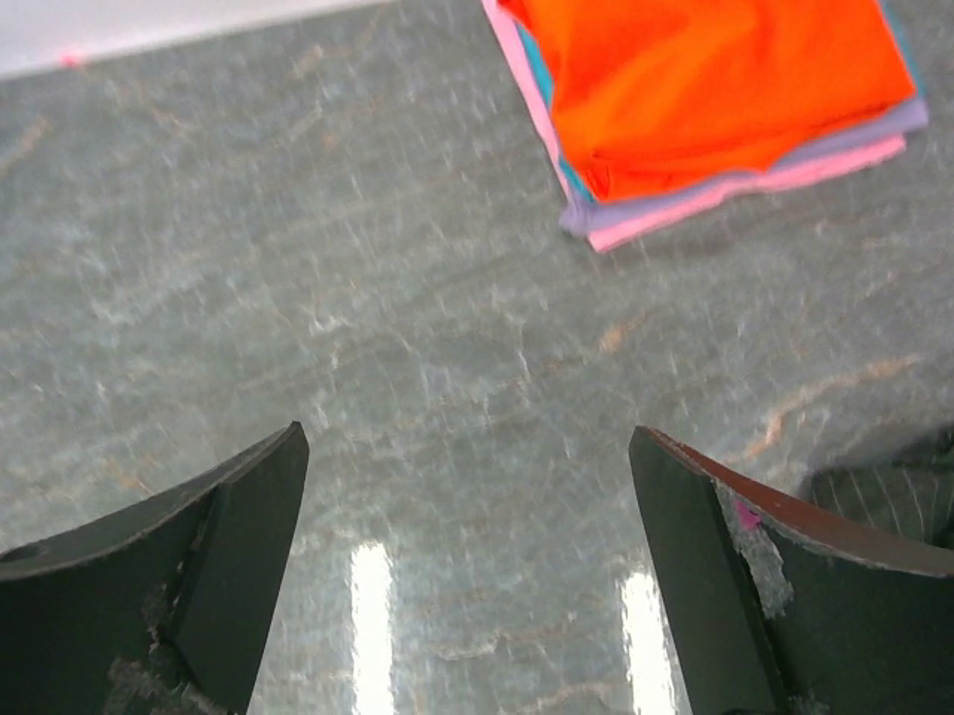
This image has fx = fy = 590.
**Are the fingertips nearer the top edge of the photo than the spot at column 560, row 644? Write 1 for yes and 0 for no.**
1.

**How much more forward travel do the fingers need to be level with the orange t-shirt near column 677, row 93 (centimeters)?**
About 26.4cm, forward only.

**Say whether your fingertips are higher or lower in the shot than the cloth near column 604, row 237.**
The fingertips are lower in the shot.

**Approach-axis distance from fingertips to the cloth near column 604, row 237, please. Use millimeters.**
Looks like 239mm.

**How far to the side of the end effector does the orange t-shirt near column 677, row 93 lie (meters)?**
About 0.125m to the right.

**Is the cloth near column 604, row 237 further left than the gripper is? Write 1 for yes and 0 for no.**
0

